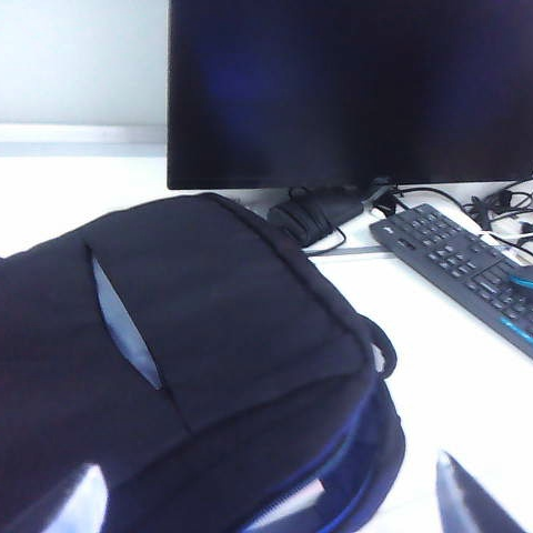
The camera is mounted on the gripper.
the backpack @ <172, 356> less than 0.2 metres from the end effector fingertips no
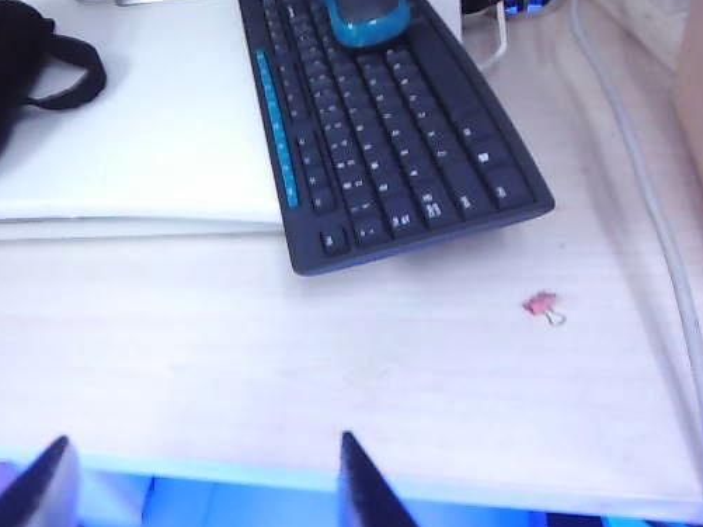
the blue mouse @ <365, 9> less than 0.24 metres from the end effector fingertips no
